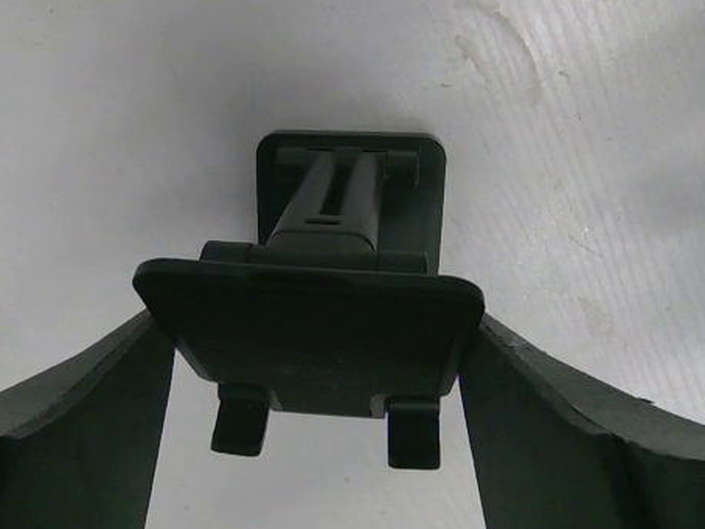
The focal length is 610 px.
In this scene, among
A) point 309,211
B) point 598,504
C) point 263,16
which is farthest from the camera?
point 263,16

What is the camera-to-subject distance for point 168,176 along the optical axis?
0.238 meters

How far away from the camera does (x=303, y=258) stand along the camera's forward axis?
13.8 cm

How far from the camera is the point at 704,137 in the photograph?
218 millimetres

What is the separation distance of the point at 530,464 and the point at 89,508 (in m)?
0.069

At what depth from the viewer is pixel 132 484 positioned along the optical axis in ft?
0.369

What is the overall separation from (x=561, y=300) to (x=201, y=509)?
196 millimetres

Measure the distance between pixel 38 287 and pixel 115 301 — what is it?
0.036 meters

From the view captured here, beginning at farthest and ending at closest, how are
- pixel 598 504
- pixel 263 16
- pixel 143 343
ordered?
pixel 263 16, pixel 143 343, pixel 598 504

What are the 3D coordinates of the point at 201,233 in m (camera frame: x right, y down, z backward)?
(-0.062, -0.013, -0.246)

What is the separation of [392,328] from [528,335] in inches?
5.40

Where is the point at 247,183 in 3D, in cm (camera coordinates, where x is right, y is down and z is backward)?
(-4.1, -3.2, -23.7)

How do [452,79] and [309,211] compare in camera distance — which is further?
[452,79]

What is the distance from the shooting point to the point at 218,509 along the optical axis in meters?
0.295

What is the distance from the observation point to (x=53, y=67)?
0.227 metres

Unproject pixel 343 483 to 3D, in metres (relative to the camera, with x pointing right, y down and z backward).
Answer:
(-0.004, 0.101, -0.283)

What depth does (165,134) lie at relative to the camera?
23.3cm

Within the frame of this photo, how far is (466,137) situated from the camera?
225 mm

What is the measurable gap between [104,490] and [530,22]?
0.634 feet

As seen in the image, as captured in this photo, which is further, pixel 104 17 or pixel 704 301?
pixel 704 301

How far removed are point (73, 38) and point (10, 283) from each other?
0.112 m

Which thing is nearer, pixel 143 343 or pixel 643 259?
pixel 143 343

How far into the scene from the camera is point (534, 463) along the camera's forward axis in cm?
9.7
